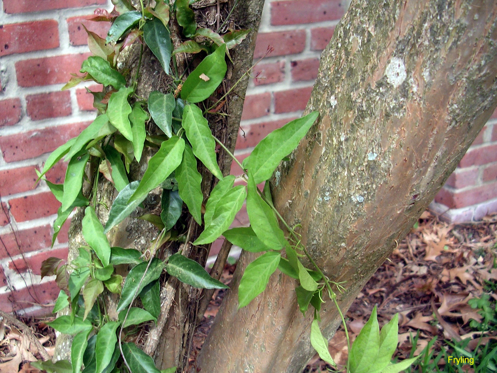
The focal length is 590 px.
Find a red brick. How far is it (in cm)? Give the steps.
Pixel: (48, 69)
Endpoints: (17, 76), (89, 55)
Apparent size = sqrt((89 - 17)^2 + (76 - 55)^2) = 75 px
Actual size ≈ 17.3 cm
Depth = focal length * actual size / apparent size = 590 * 17.3 / 75 = 136.1 cm
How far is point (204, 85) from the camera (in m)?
0.837
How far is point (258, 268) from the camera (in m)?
0.808
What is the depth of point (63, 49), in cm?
136.7
